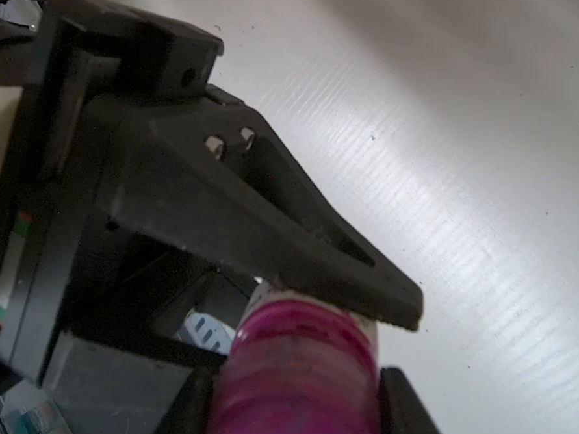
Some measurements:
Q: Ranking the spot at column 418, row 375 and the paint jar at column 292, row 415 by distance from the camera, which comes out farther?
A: spot at column 418, row 375
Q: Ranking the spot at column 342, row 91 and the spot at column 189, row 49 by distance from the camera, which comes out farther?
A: spot at column 342, row 91
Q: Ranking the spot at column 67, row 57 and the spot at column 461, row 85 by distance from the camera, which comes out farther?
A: spot at column 461, row 85
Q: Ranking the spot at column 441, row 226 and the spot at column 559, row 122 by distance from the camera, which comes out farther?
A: spot at column 441, row 226
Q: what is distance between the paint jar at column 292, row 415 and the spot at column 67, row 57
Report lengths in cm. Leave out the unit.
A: 8.5
